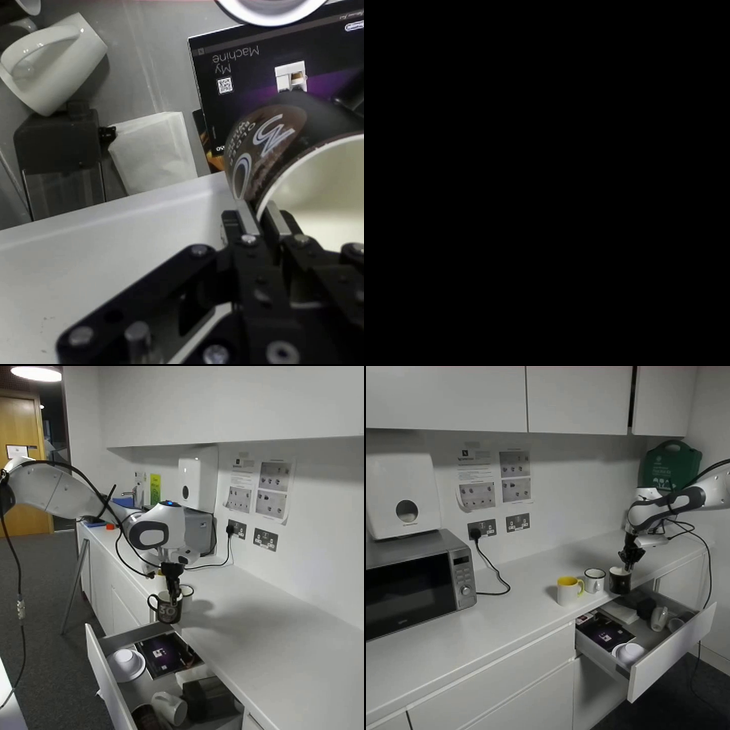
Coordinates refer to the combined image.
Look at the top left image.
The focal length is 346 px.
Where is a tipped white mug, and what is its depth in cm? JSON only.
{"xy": [55, 70], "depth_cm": 35.4}
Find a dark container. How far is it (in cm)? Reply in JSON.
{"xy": [58, 139], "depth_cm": 36.9}
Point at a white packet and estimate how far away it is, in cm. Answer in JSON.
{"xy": [154, 151], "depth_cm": 42.9}
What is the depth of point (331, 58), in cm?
41.4
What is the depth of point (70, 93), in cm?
38.4
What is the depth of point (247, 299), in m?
0.088
